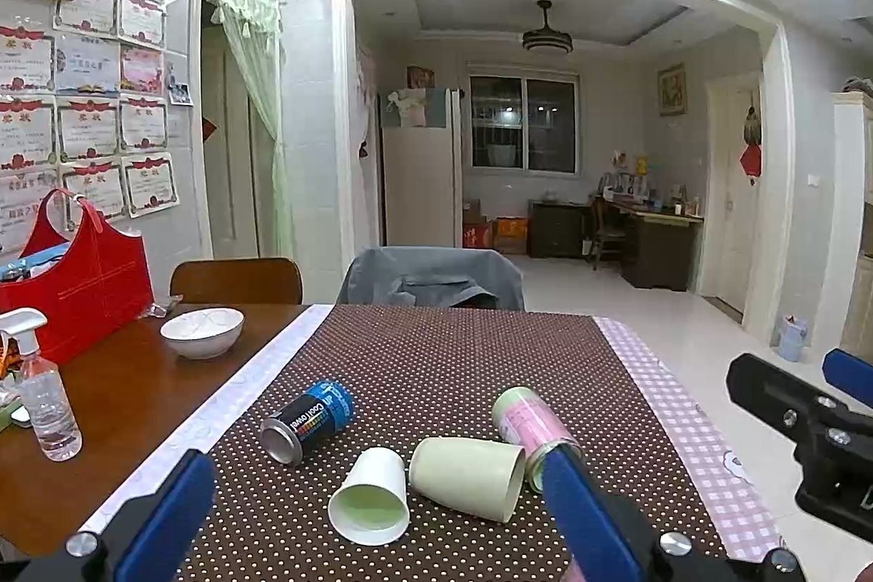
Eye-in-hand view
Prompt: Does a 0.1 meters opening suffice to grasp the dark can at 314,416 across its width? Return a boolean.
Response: True

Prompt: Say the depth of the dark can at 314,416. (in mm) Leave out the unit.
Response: 507

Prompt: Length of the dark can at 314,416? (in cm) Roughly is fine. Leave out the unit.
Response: 13

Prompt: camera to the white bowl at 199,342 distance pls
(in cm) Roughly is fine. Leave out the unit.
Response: 76

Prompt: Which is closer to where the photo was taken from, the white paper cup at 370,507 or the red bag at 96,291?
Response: white paper cup

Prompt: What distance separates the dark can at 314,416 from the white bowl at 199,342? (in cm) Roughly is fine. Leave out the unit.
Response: 36

